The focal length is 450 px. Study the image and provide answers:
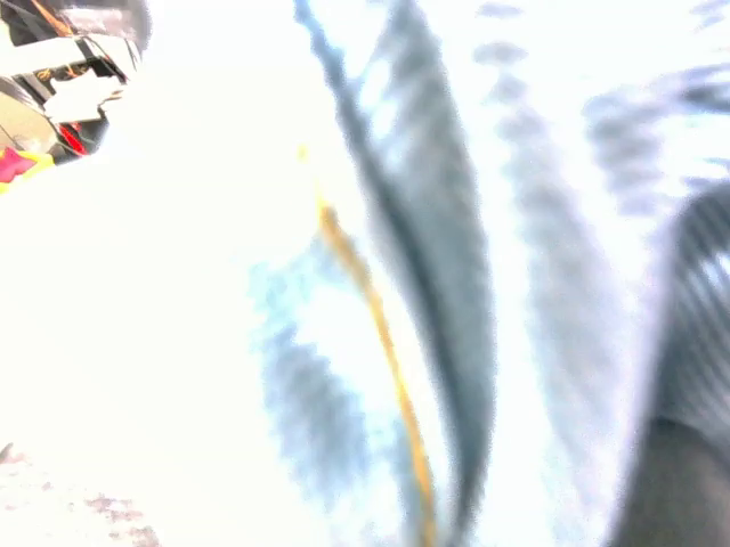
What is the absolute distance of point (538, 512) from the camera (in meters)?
0.030
